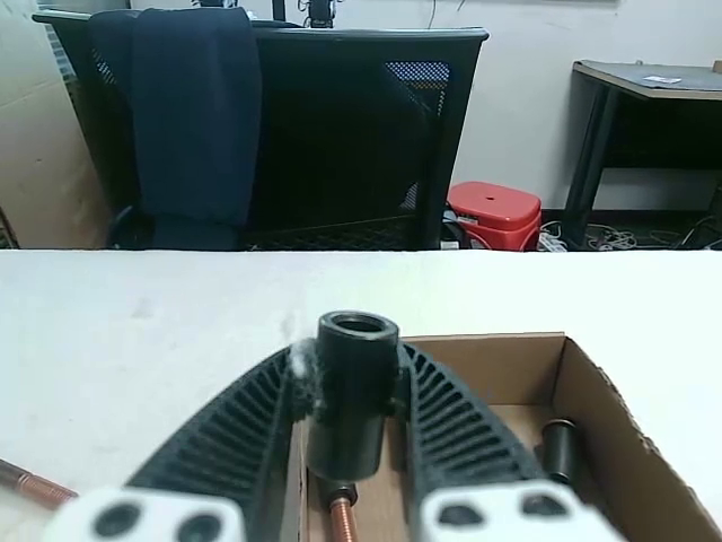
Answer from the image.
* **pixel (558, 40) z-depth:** 264 cm.
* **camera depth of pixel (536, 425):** 31 cm.
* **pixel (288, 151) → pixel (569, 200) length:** 279 cm.
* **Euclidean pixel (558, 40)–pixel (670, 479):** 287 cm.
